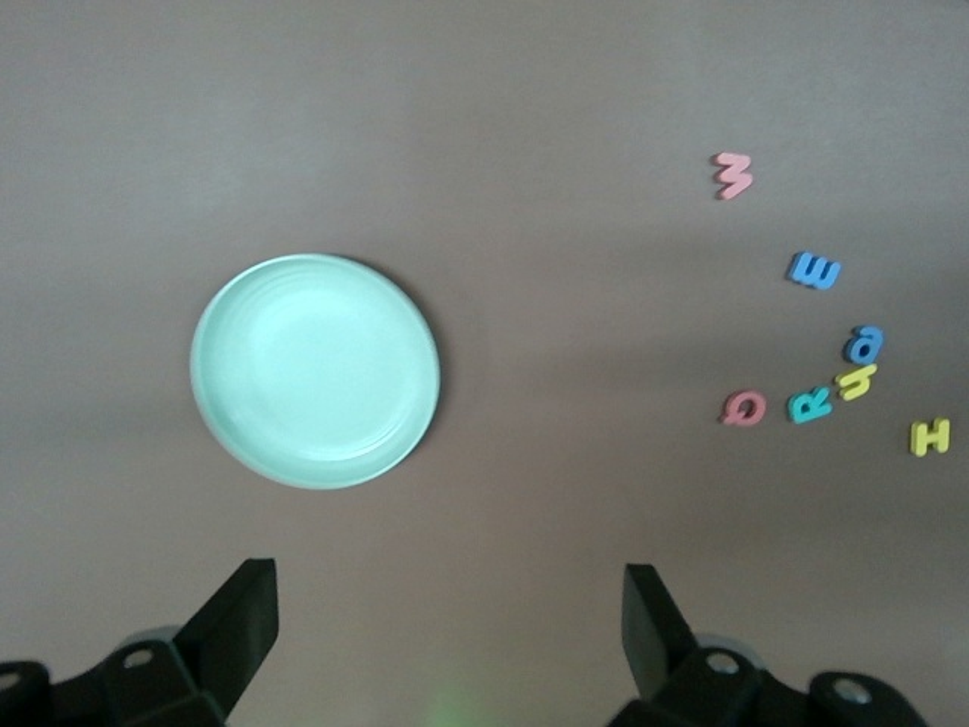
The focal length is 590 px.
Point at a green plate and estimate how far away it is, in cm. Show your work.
Pixel: (318, 370)
Edge pixels: (191, 371), (438, 371)
Size in pixels = 438 - 191 = 247 px
Real size ~ 20.1 cm
Distance from the camera = focal length * real size / size in pixels = 590 * 20.1 / 247 = 48.0 cm
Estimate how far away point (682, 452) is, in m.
0.537
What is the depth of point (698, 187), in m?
0.473
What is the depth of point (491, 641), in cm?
58.8
